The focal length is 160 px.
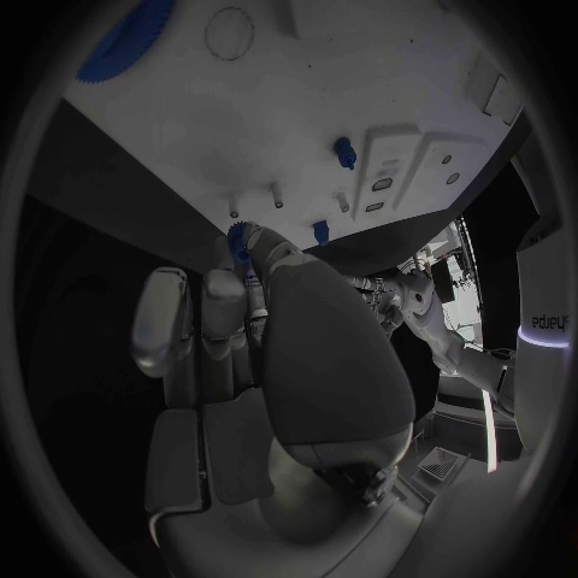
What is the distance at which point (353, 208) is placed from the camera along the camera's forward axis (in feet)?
0.62

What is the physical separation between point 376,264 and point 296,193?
0.42 metres

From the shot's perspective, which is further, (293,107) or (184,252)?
(184,252)

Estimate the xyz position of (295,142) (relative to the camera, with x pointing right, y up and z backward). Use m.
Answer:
(0.008, 0.087, -0.101)

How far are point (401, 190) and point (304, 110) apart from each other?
0.15m

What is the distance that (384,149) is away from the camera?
0.10 meters

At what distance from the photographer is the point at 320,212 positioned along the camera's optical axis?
7.38 inches

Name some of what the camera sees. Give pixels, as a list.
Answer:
- small blue gear [241,235]

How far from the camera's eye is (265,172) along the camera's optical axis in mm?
121

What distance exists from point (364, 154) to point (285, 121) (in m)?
0.07

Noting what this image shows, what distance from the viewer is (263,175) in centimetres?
12.2

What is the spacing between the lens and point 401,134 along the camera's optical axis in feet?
0.29

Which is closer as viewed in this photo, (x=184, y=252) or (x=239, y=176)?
(x=239, y=176)

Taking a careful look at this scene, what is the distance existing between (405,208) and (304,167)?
0.18m

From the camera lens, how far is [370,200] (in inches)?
6.52

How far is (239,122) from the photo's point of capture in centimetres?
7.9

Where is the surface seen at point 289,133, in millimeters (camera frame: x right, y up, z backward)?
(3, 87, -94)

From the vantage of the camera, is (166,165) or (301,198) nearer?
(166,165)
